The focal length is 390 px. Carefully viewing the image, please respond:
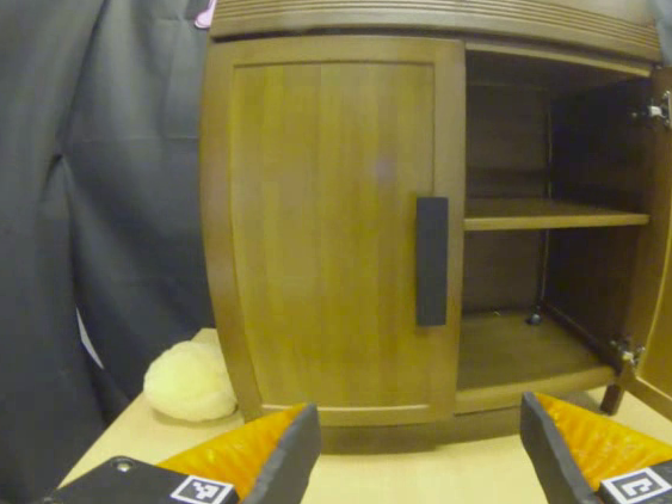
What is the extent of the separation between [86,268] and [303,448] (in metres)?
0.936

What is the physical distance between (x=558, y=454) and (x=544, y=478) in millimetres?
15

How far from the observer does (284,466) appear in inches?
4.18

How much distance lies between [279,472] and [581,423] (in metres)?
0.101

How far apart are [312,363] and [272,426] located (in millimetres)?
200

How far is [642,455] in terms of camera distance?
0.070 metres

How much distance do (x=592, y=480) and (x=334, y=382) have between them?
27.3 centimetres

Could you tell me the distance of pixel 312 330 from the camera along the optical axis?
1.026 ft

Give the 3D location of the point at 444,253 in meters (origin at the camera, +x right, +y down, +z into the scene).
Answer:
(0.084, 0.002, 0.288)

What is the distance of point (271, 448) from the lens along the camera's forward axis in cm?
11.2

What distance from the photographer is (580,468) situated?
0.254 ft

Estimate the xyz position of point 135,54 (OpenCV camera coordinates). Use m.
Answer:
(-0.513, -0.501, 0.710)

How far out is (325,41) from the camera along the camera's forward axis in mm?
249

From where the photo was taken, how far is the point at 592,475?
72 mm

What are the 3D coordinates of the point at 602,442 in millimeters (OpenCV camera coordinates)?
(78, 73, 85)

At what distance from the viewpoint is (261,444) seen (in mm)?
113

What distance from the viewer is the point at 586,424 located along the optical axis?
0.097 m

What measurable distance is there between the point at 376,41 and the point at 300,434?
28.9cm
